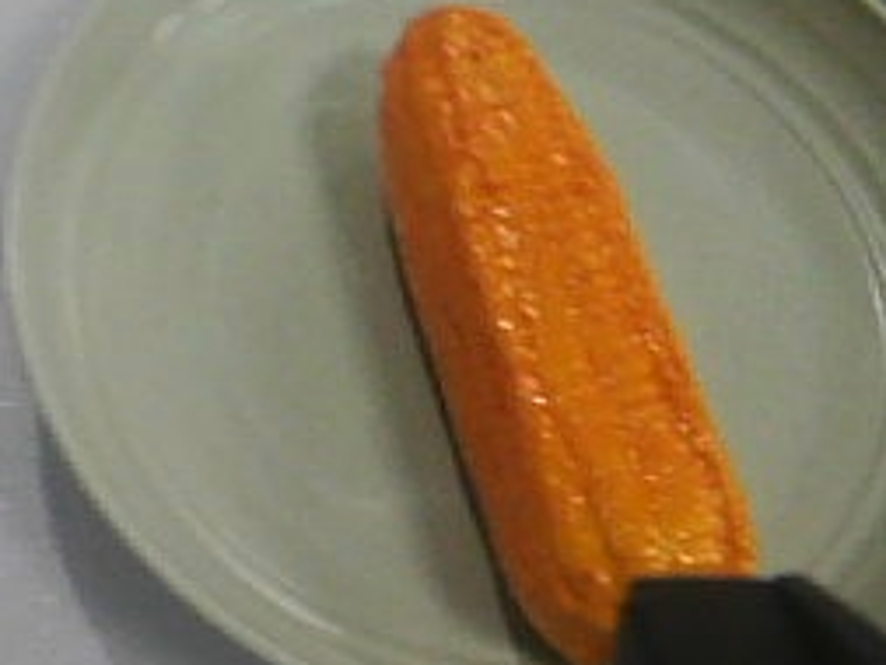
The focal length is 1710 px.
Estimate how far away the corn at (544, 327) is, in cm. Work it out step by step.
Actual span ~ 4.2 cm
Edges: (435, 371), (656, 283)
Apparent span = sqrt((656 - 435)**2 + (371 - 283)**2) = 238 px
Depth = focal length * actual span / apparent span = 1710 * 4.2 / 238 = 30.2 cm
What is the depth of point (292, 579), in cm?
30.6
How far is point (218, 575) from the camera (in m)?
0.297
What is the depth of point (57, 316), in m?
0.315
